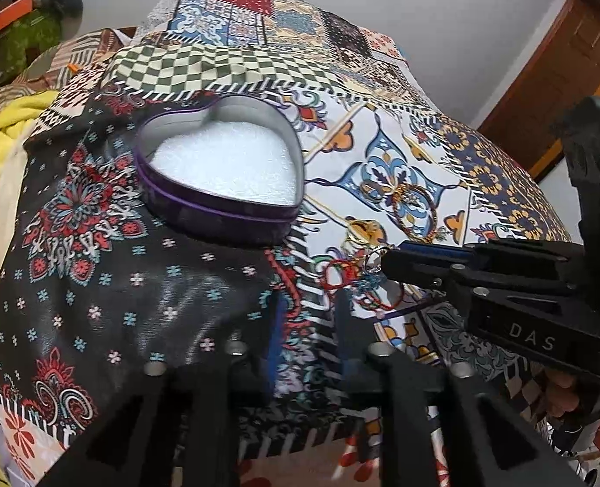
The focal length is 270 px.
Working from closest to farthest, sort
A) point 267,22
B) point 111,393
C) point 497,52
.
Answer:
point 111,393
point 267,22
point 497,52

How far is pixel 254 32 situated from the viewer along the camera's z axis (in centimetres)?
44.8

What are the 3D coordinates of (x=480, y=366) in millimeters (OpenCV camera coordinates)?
(110, 79, 126)

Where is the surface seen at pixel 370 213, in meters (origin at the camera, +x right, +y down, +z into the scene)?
(0.051, -0.022, 0.189)

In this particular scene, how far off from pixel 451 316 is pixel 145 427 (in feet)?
0.563

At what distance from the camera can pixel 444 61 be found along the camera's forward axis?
4.373 feet

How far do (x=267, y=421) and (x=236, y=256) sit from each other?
8.3 cm

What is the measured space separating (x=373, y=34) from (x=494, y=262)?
0.840 meters

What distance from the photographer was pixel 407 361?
72mm

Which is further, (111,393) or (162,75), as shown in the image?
(162,75)

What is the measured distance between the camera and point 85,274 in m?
0.099

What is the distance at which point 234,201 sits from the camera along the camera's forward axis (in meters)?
0.118

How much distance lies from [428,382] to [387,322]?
0.079 metres

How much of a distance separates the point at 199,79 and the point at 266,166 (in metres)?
0.140

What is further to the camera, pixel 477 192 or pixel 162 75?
pixel 477 192

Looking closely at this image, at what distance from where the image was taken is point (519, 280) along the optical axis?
0.275 feet

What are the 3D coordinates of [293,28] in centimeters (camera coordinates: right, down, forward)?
(-2.2, -52.1, 49.8)

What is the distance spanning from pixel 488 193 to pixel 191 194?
0.891 feet

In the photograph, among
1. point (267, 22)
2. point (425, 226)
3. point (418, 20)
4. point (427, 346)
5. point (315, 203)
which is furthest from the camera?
point (418, 20)

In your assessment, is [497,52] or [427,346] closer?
[427,346]

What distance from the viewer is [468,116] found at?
1.790 m

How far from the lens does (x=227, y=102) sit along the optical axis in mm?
157

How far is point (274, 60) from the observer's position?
229 mm
